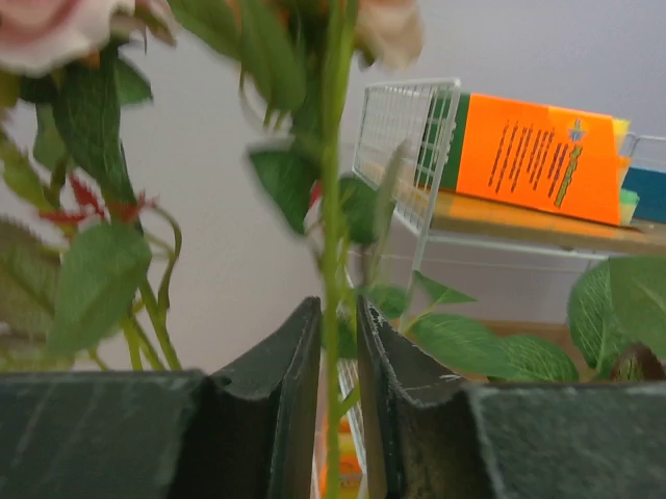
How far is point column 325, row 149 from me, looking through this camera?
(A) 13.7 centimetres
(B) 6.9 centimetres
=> (A)
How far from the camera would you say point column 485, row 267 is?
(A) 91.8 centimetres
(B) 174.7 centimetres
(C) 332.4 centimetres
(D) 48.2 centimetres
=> (D)
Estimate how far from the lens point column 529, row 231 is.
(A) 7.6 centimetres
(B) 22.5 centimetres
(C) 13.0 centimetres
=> (B)
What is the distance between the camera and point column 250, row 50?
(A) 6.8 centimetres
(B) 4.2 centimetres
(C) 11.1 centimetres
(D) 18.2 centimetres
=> (C)
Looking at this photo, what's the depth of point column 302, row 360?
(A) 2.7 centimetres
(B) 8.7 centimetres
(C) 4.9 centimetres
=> (B)
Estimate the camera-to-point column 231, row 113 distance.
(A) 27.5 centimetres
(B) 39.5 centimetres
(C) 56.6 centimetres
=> (B)
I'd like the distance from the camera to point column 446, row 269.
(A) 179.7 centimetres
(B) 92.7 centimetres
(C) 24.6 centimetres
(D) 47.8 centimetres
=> (D)
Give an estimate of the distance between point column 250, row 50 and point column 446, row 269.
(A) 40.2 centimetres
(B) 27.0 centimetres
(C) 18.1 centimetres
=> (A)
